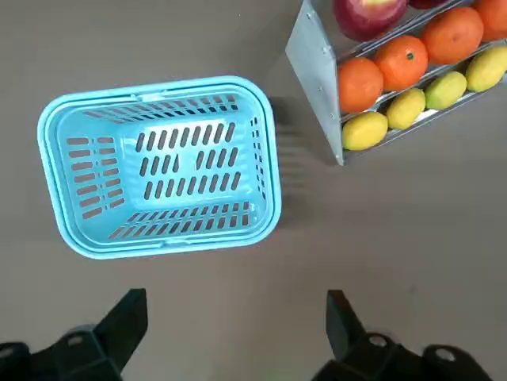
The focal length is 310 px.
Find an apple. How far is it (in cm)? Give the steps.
Location: (363, 20)
Edges: (337, 20), (398, 20)
Apparent span = 398 - 337 = 61 px
Physical span ≈ 6.3 cm
Depth = focal length · physical span / apparent span = 310 · 6.3 / 61 = 32.0 cm
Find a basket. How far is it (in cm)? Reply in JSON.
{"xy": [161, 168], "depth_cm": 60.2}
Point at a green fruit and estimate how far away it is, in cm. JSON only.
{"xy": [444, 91], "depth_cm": 51.3}
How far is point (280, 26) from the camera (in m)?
0.553
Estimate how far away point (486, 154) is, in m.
0.589
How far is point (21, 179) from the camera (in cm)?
60.2
